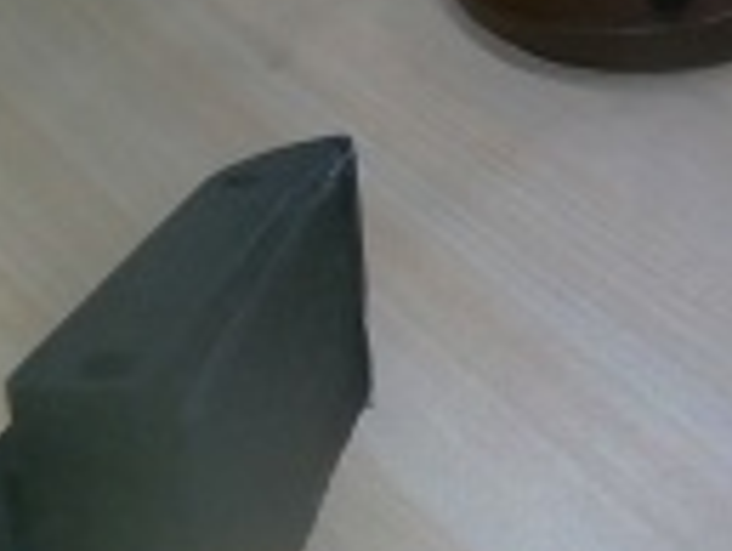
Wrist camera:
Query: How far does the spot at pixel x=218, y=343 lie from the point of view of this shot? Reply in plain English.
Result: Roughly 3.0 inches from the viewpoint.
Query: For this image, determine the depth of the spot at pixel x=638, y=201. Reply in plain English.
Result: The camera is 7.9 inches from the spot at pixel x=638, y=201.
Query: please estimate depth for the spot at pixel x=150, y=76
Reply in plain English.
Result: Roughly 10.7 inches.
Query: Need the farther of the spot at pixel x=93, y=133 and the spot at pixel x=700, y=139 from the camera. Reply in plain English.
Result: The spot at pixel x=93, y=133 is deeper.
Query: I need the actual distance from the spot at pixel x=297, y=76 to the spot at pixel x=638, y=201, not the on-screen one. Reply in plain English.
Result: roughly 3.3 inches
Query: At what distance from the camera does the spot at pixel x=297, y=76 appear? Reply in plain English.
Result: Close to 10.0 inches.
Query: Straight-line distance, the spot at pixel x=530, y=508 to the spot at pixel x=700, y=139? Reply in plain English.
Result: Best guess: 2.7 inches.
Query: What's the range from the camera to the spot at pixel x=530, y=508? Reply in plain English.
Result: Looks like 7.0 inches.
